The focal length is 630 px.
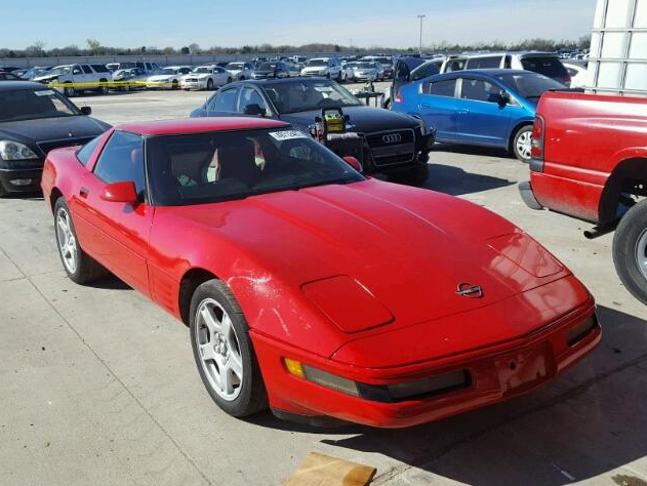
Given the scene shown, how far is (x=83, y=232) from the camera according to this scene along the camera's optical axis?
467 centimetres

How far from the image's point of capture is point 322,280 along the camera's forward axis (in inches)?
111

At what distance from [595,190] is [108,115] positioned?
19.3 meters

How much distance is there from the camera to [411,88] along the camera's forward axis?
1179 cm

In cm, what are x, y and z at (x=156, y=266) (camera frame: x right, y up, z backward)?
(-96, -13, -360)

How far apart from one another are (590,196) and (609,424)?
211 centimetres

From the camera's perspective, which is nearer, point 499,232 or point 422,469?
point 422,469

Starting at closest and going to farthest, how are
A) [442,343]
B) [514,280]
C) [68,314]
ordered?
[442,343], [514,280], [68,314]

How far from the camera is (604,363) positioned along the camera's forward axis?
11.8ft

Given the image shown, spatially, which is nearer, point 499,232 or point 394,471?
point 394,471

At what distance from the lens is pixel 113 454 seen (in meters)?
2.88

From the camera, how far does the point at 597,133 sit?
14.7 ft

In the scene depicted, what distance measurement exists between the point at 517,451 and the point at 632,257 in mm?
2228

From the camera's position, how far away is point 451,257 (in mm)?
3090

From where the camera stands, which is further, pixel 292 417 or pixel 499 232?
pixel 499 232

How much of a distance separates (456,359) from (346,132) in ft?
17.0

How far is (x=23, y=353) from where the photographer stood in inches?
155

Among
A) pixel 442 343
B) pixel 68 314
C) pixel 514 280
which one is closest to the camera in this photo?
pixel 442 343

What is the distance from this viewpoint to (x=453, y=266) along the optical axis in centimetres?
302

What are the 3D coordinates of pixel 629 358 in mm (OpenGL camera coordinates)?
(1767, -667, -3636)

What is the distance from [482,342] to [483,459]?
594 millimetres

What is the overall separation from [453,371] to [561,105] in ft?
9.85

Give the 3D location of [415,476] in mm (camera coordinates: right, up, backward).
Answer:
(393, -995, -2680)
